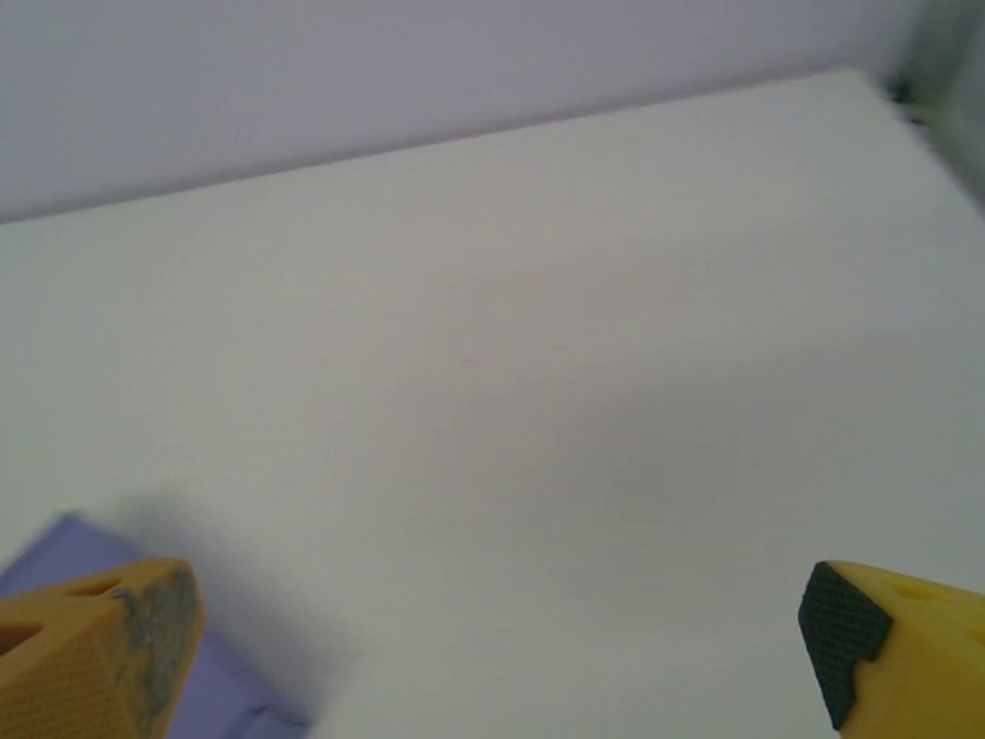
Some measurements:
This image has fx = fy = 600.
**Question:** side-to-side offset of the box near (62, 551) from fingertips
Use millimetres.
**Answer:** left 205 millimetres

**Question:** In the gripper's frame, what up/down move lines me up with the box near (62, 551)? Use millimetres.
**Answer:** down 127 millimetres

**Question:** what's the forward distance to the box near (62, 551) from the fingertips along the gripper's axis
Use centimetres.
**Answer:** 14.4 centimetres

